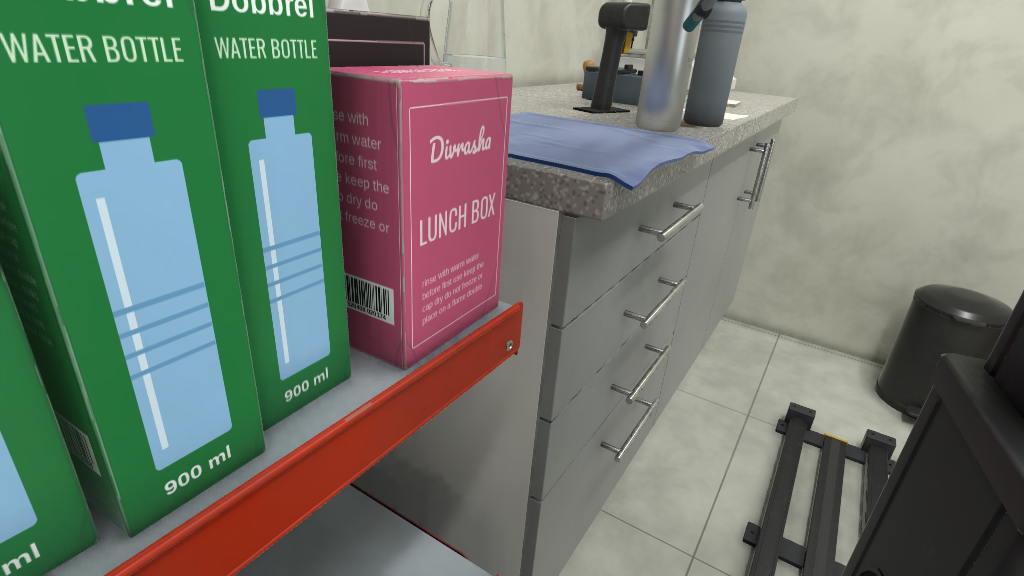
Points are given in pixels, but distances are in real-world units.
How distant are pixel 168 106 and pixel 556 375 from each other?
50.9 centimetres

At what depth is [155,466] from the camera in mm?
258

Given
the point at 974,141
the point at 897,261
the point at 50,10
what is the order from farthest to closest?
1. the point at 897,261
2. the point at 974,141
3. the point at 50,10

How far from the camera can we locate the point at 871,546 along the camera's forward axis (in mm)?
303

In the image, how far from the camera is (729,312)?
7.255 ft

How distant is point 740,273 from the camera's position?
1.974m

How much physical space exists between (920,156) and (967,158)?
11.7cm

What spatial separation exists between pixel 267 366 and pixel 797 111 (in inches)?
79.02

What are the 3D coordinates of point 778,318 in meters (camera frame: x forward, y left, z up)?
(2.115, -1.036, -0.119)

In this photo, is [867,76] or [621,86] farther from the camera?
[867,76]

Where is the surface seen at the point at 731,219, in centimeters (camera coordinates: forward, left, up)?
(144.6, -58.4, 18.2)

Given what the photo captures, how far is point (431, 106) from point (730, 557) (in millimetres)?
1213

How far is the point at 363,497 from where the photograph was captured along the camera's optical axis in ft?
2.482

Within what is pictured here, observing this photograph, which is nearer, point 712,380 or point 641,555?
point 641,555

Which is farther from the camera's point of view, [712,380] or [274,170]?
[712,380]

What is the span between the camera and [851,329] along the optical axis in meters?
1.988

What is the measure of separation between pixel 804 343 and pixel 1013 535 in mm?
2104

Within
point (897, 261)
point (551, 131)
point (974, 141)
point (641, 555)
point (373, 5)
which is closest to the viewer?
point (551, 131)

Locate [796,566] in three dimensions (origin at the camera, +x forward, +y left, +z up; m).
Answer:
(1.167, -0.610, -0.597)

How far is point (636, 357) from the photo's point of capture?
3.198 feet

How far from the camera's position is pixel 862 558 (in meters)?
0.313

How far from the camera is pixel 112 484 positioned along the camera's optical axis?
9.56 inches

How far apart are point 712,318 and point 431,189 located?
1.487m
